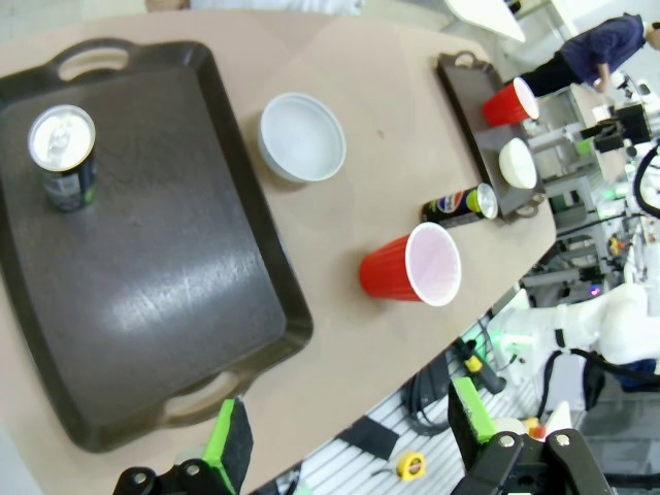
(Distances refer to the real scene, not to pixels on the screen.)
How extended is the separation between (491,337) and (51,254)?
913mm

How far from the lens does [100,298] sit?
32.3cm

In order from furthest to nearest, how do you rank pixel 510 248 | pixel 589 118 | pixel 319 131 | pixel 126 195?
pixel 589 118 > pixel 510 248 > pixel 319 131 > pixel 126 195

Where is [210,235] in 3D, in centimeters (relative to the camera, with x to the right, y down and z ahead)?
(-12.5, -2.3, 40.8)

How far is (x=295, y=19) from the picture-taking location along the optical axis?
526 millimetres

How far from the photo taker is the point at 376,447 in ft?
2.218

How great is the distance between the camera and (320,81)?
0.536m

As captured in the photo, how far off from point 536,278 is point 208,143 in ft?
7.408

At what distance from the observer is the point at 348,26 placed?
0.587 m

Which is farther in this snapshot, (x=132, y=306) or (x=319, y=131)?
(x=319, y=131)

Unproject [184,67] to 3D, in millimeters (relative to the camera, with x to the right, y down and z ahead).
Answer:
(-172, -234, 404)

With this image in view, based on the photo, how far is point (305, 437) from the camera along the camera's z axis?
433mm

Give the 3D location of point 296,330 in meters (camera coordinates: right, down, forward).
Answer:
(-0.031, 0.090, 0.441)

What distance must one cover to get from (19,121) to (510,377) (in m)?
1.113

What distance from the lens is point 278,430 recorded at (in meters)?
0.420

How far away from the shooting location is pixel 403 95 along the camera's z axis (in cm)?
62.8

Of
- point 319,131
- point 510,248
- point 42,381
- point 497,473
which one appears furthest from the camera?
point 510,248

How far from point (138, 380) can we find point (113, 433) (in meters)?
0.064

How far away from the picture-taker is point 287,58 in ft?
1.661

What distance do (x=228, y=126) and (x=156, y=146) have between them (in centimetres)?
8.9

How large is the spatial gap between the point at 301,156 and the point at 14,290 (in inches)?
14.63

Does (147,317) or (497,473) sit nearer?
(497,473)

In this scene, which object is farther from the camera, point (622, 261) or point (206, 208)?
point (622, 261)
